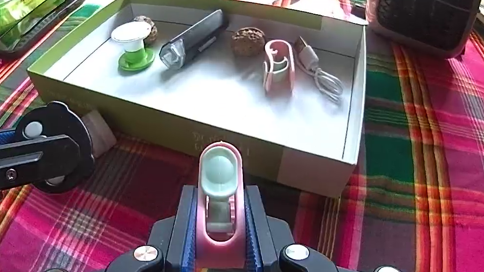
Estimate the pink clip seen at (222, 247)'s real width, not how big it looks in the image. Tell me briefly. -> 17 millimeters wide.
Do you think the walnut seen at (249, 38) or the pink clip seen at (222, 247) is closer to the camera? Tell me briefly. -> Should be the pink clip.
